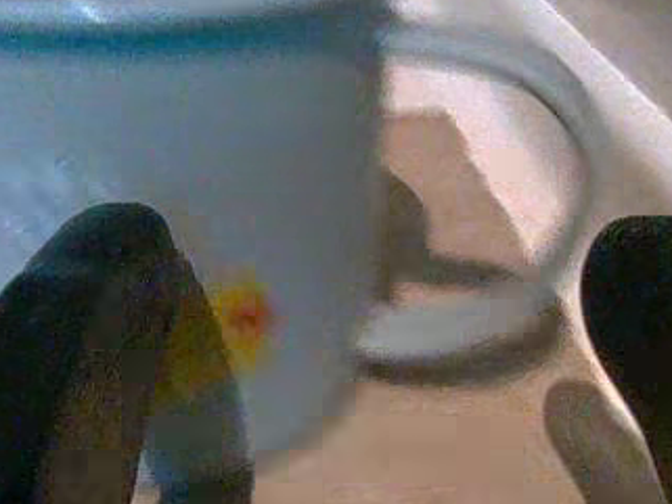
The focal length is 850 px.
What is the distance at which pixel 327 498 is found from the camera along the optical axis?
135mm

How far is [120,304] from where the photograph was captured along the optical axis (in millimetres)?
86

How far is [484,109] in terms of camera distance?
24.7cm

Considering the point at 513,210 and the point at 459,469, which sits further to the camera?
the point at 513,210

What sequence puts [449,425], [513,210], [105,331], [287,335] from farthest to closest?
[513,210] > [449,425] > [287,335] > [105,331]

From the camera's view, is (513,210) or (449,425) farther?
(513,210)

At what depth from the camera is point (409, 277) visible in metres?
0.181

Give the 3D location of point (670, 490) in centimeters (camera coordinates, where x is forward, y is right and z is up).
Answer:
(9.1, 3.5, -2.5)

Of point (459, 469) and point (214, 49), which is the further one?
point (459, 469)

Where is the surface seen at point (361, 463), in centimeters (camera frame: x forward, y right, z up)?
(14.1, 0.4, -3.4)

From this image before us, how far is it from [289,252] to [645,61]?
11.2 cm

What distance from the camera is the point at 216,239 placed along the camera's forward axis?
0.108 metres

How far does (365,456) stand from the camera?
14.2 cm

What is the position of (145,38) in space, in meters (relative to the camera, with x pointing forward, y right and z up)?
(0.088, -0.020, 0.023)

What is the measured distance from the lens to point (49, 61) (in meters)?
0.089

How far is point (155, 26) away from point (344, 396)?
79 millimetres

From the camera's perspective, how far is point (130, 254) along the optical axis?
0.093m

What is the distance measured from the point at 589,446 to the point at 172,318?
3.02 inches

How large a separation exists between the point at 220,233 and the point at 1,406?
0.046 meters

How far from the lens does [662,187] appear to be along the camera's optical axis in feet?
0.545

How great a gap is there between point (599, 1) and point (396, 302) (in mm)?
98

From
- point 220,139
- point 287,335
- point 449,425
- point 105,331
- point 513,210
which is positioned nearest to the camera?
point 105,331
